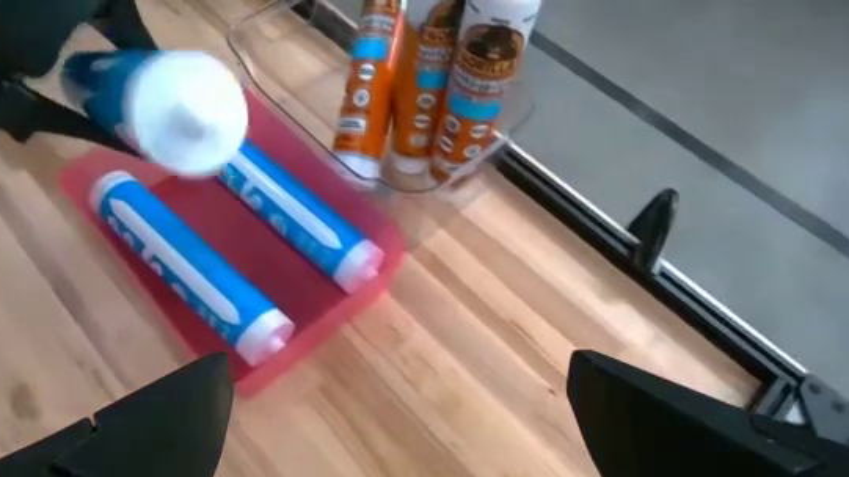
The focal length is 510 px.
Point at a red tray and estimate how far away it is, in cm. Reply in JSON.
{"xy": [284, 281], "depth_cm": 46.8}
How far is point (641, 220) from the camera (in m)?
0.495
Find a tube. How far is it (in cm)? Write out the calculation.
Position in the image: (364, 112)
Edge pixels: (348, 82), (392, 90)
Size in the image = √((392 - 348)² + (90 - 82)²) = 45 px
Actual size ≈ 4.2 cm
Depth = focal length × actual size / size in the image = 510 × 4.2 / 45 = 47.6 cm
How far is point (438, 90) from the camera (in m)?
0.431
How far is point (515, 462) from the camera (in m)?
0.408
